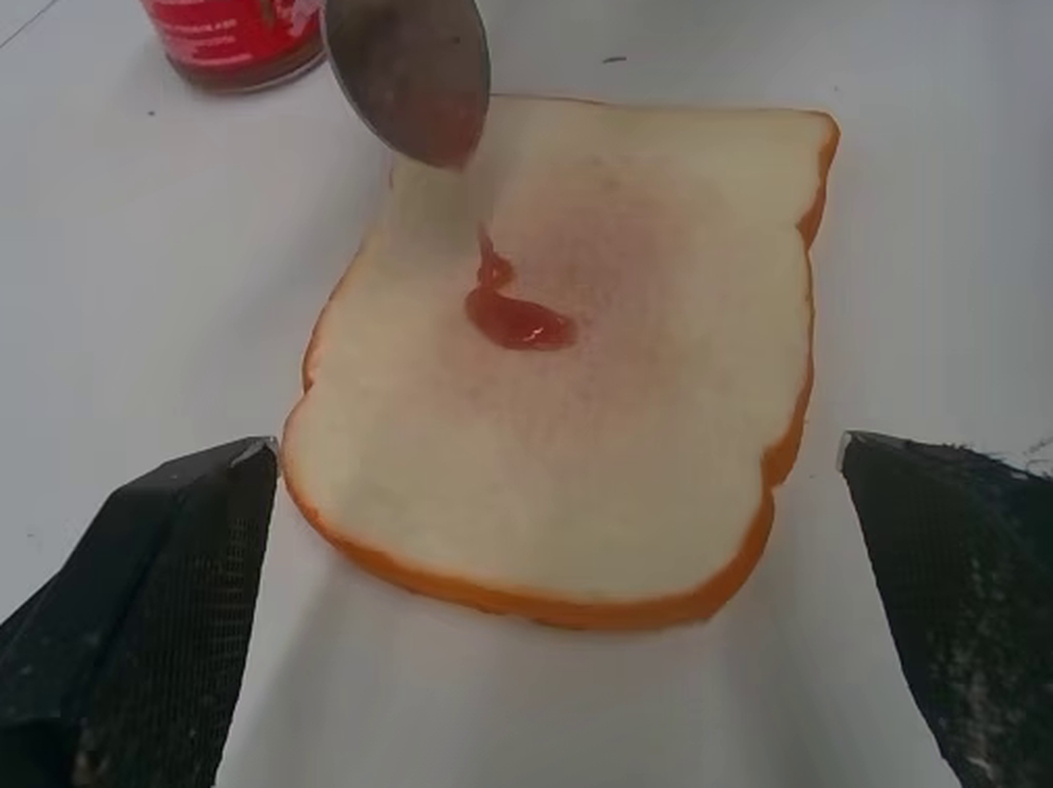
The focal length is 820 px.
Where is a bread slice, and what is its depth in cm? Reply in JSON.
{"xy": [583, 483], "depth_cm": 14.5}
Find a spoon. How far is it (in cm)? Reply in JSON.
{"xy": [406, 42], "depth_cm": 15.7}
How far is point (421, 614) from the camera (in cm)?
14.7
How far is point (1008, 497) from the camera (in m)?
0.07
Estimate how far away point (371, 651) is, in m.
0.14
